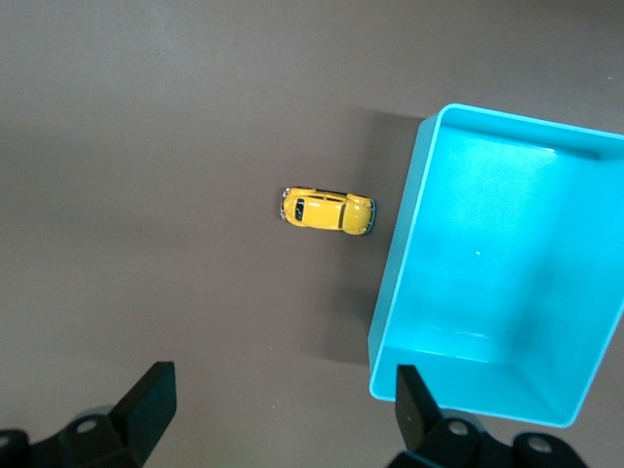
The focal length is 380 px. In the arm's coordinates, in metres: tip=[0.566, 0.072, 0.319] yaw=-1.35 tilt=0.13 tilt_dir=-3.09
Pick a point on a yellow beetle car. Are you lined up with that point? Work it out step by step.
Yellow beetle car: pixel (306, 207)
Going straight down, the gripper lands at: (307, 229)
Offset right in the image ≈ -0.001 m
Offset up in the image ≈ 0.028 m
Image right, in the arm's axes = (cos(yaw), sin(yaw)) = (cos(-1.35), sin(-1.35)) = (0.219, -0.976)
Image up, in the arm's axes = (-sin(yaw), cos(yaw)) = (0.976, 0.219)
Move = offset right · image right + offset up · image up = -0.001 · (0.219, -0.976) + 0.028 · (0.976, 0.219) = (0.027, 0.007) m
Target = tip + move = (0.566, 0.072) + (0.027, 0.007) = (0.593, 0.079) m
Distance to move = √(0.027² + 0.007²) = 0.028 m
Lined up (within 0.02 m)? 0.028 ≥ 0.02, so no
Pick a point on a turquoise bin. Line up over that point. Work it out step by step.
Turquoise bin: pixel (501, 297)
Going straight down, the gripper lands at: (307, 229)
Offset right in the image ≈ 0.250 m
Offset up in the image ≈ -0.099 m
Image right, in the arm's axes = (cos(yaw), sin(yaw)) = (cos(-1.35), sin(-1.35)) = (0.219, -0.976)
Image up, in the arm's axes = (-sin(yaw), cos(yaw)) = (0.976, 0.219)
Move = offset right · image right + offset up · image up = 0.250 · (0.219, -0.976) + (-0.099) · (0.976, 0.219) = (-0.042, -0.266) m
Target = tip + move = (0.566, 0.072) + (-0.042, -0.266) = (0.524, -0.194) m
Distance to move = √((-0.042)² + (-0.266)²) = 0.269 m
Lined up to begin with (within 0.02 m)? 0.269 ≥ 0.02, so no
